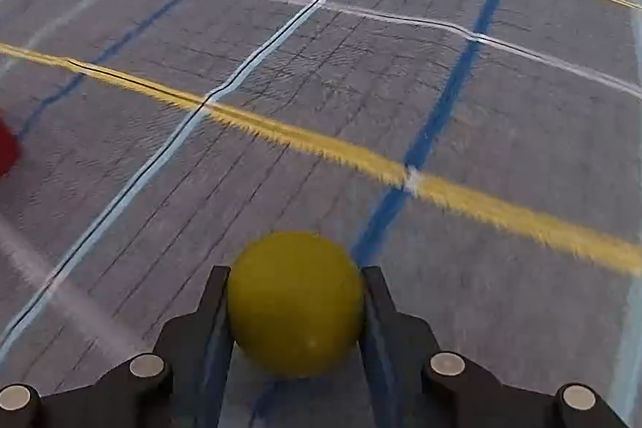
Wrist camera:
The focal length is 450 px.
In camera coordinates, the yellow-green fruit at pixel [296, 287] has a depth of 98 mm.
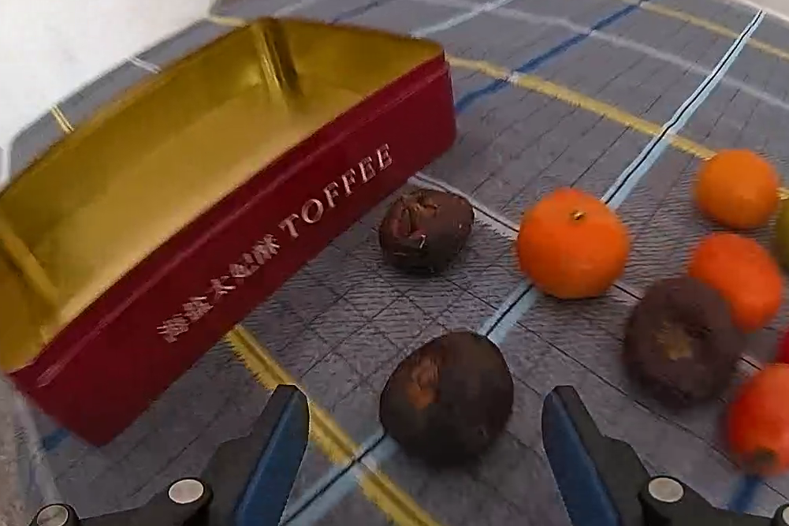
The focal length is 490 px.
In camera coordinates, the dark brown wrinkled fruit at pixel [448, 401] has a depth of 120 mm.
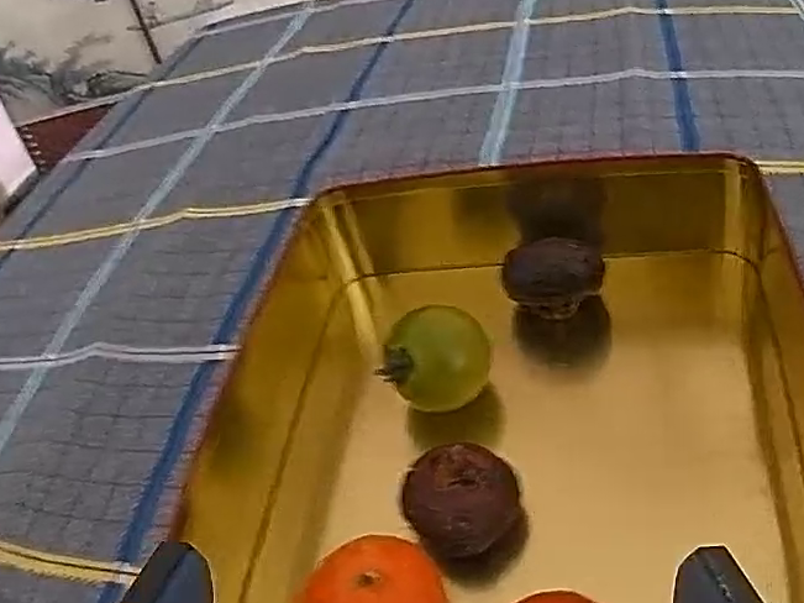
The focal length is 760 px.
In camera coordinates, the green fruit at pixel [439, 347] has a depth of 246 mm.
